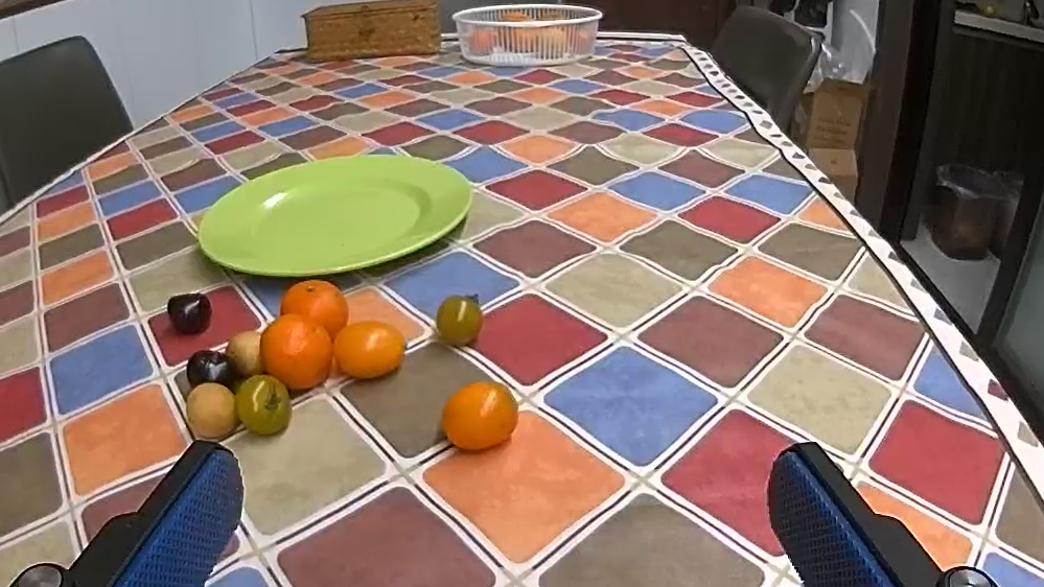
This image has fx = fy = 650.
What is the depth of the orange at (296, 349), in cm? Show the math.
Actual span ≈ 3.9 cm
Edges: (296, 314), (296, 390)
Span in the image = 390 - 314 = 76 px
Depth = focal length × actual span / span in the image = 650 × 3.9 / 76 = 33.4 cm
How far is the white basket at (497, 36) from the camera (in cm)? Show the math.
Actual span ≈ 23.0 cm
Edges: (458, 35), (596, 35)
Span in the image = 596 - 458 = 138 px
Depth = focal length × actual span / span in the image = 650 × 23.0 / 138 = 108.3 cm
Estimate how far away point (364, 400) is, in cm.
32.0
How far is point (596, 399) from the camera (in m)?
0.317
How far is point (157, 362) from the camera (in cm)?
34.6
